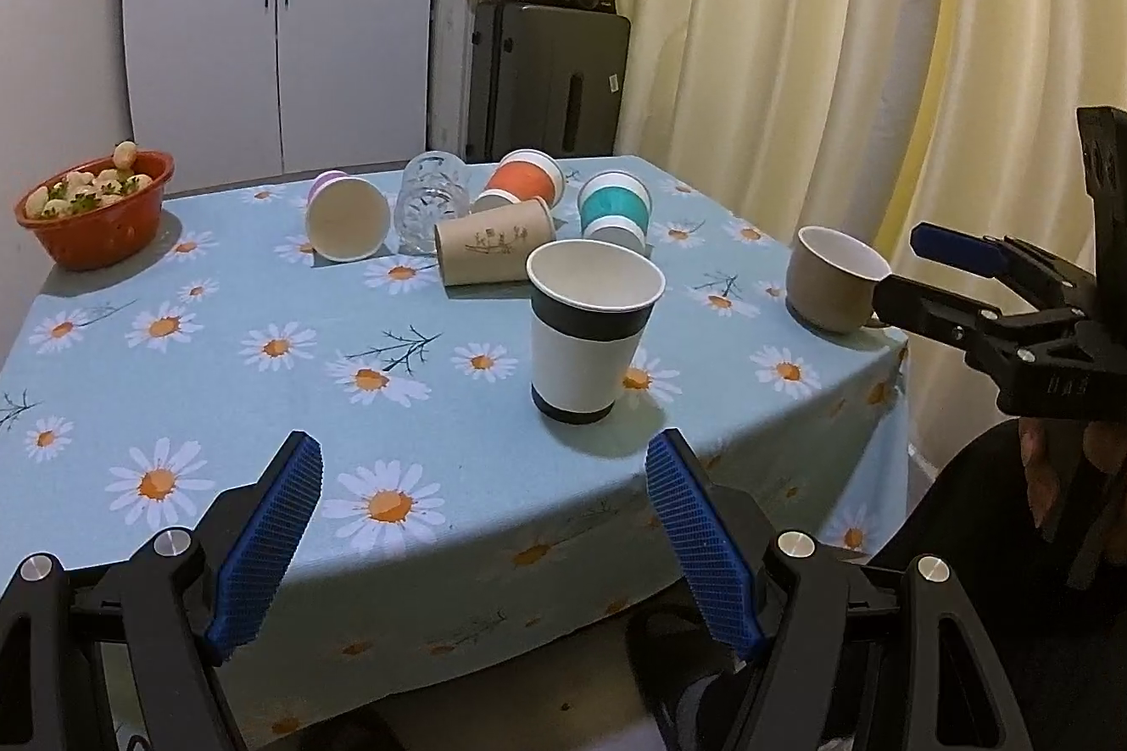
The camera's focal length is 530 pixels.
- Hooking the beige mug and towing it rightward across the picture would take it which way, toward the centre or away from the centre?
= away from the centre
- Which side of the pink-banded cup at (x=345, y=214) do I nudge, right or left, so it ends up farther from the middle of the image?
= right
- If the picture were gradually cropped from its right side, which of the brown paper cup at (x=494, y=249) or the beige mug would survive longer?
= the brown paper cup
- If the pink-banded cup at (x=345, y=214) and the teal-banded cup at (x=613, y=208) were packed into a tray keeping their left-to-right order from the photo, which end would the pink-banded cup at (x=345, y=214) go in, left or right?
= left
